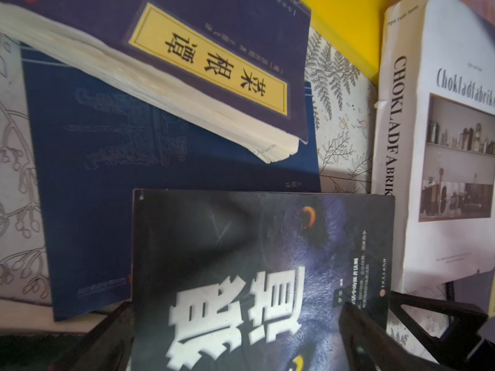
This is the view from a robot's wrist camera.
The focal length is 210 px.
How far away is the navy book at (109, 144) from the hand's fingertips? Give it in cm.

10.8 cm.

